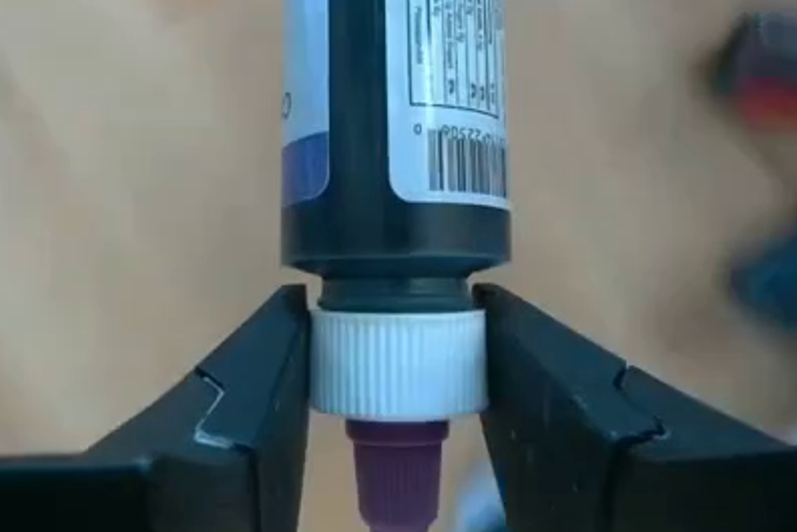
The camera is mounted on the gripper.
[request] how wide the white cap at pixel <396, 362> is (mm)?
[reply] 13
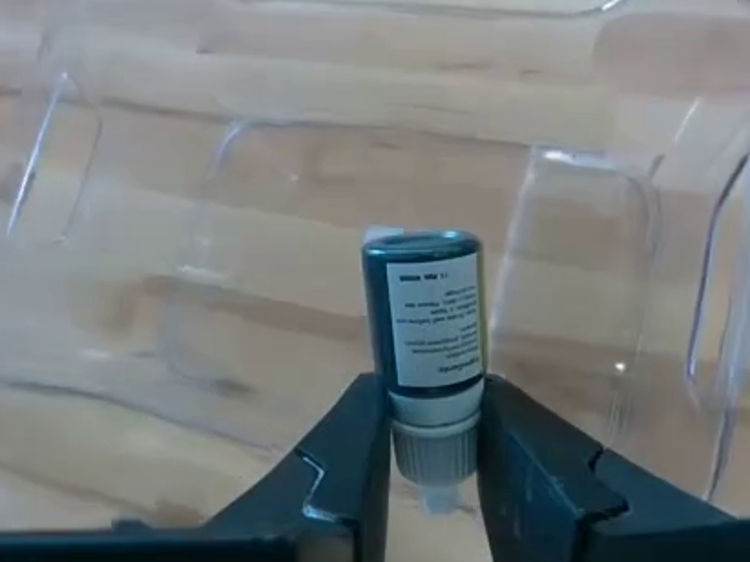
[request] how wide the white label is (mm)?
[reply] 14
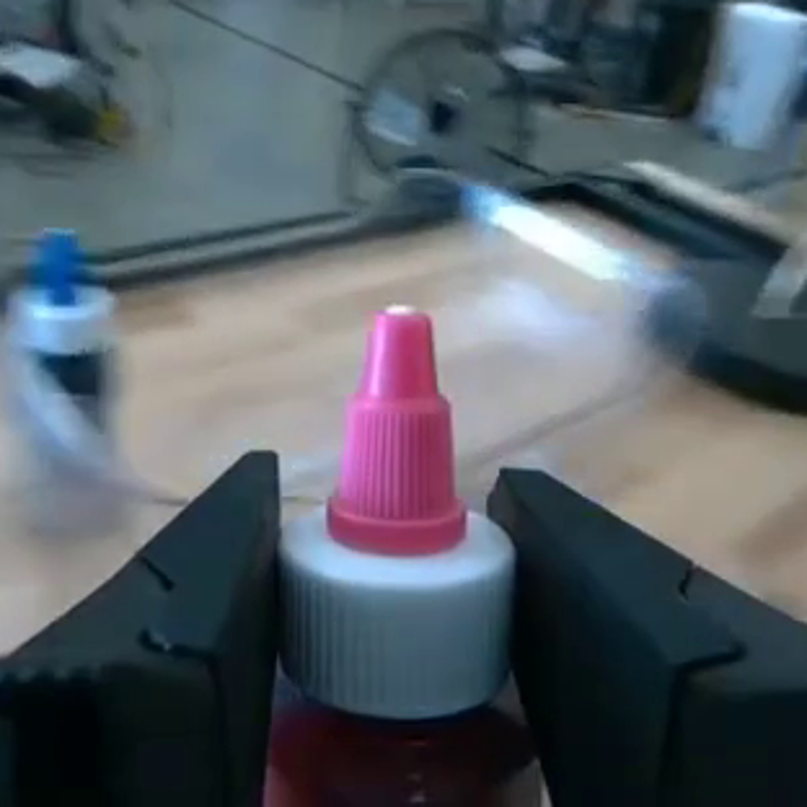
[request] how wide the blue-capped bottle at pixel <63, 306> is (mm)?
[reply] 34
